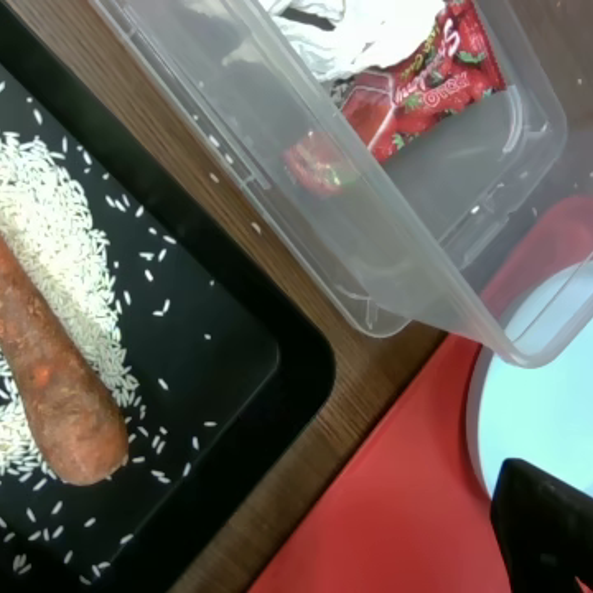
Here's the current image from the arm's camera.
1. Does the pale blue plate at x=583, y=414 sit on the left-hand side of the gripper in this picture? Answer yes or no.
no
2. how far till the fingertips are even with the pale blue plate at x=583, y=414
22.0 cm
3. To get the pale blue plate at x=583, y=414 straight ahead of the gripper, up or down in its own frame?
down
